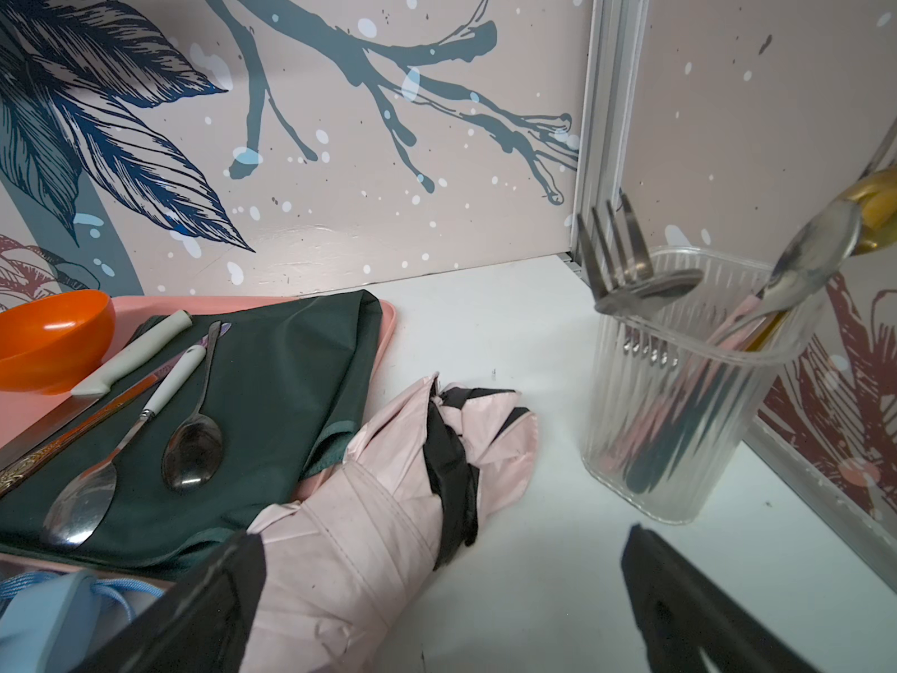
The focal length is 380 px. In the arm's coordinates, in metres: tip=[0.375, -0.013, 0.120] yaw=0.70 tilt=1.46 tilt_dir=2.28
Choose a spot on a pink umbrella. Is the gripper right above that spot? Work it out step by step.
Pink umbrella: at (366, 524)
Spot straight below the gripper: below the image
Gap right in the image ≈ -0.036 m
Gap up in the image ≈ 0.044 m
Image right, in the arm's axes = (cos(yaw), sin(yaw)) = (cos(0.70), sin(0.70)) = (0.765, 0.644)
Image up, in the arm's axes = (-sin(yaw), cos(yaw)) = (-0.644, 0.765)
Move = gap right × image right + gap up × image up = -0.036 × (0.765, 0.644) + 0.044 × (-0.644, 0.765) = (-0.056, 0.010) m
New position = tip + move = (0.375, -0.013) + (-0.056, 0.010) = (0.319, -0.003) m
Length of the move = √((-0.056)² + 0.010²) = 0.057 m
Lined up (within 0.02 m)? 0.057 ≥ 0.02, so no
